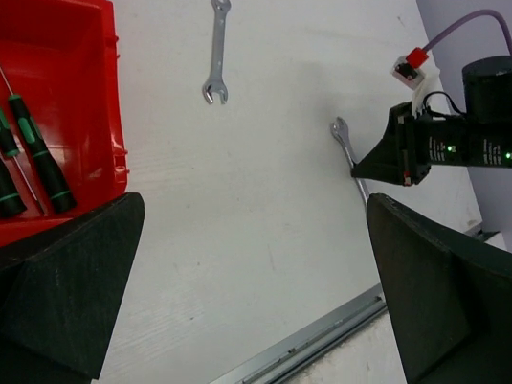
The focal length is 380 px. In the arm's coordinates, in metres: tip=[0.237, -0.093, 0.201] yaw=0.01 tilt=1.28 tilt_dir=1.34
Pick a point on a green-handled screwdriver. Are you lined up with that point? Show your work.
Green-handled screwdriver: pixel (50, 173)
Spot straight below the gripper: (99, 240)
Gap right in the image ≈ -0.048 m
Gap up in the image ≈ 0.045 m
Image right, in the arm's axes = (cos(yaw), sin(yaw)) = (cos(0.01), sin(0.01)) = (1.000, 0.010)
Image up, in the arm's axes = (-sin(yaw), cos(yaw)) = (-0.010, 1.000)
Move = gap right × image right + gap up × image up = -0.048 × (1.000, 0.010) + 0.045 × (-0.010, 1.000) = (-0.048, 0.045) m
Goal = tip + move = (0.237, -0.093) + (-0.048, 0.045) = (0.189, -0.048) m
Distance to move = √((-0.048)² + 0.045²) = 0.066 m
Lined up (within 0.02 m)? 0.066 ≥ 0.02, so no
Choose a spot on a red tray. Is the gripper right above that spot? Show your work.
Red tray: pixel (52, 36)
Spot straight below the gripper: (99, 240)
Gap right in the image ≈ -0.065 m
Gap up in the image ≈ 0.151 m
Image right, in the arm's axes = (cos(yaw), sin(yaw)) = (cos(0.01), sin(0.01)) = (1.000, 0.010)
Image up, in the arm's axes = (-sin(yaw), cos(yaw)) = (-0.010, 1.000)
Move = gap right × image right + gap up × image up = -0.065 × (1.000, 0.010) + 0.151 × (-0.010, 1.000) = (-0.067, 0.150) m
Goal = tip + move = (0.237, -0.093) + (-0.067, 0.150) = (0.170, 0.057) m
Distance to move = √((-0.067)² + 0.150²) = 0.164 m
Lined up (within 0.02 m)? 0.164 ≥ 0.02, so no
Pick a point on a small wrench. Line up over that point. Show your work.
Small wrench: pixel (213, 86)
Spot straight below the gripper: (99, 240)
Gap right in the image ≈ 0.098 m
Gap up in the image ≈ 0.175 m
Image right, in the arm's axes = (cos(yaw), sin(yaw)) = (cos(0.01), sin(0.01)) = (1.000, 0.010)
Image up, in the arm's axes = (-sin(yaw), cos(yaw)) = (-0.010, 1.000)
Move = gap right × image right + gap up × image up = 0.098 × (1.000, 0.010) + 0.175 × (-0.010, 1.000) = (0.096, 0.176) m
Goal = tip + move = (0.237, -0.093) + (0.096, 0.176) = (0.333, 0.083) m
Distance to move = √(0.096² + 0.176²) = 0.200 m
Lined up before the move (within 0.02 m)? 0.200 ≥ 0.02, so no
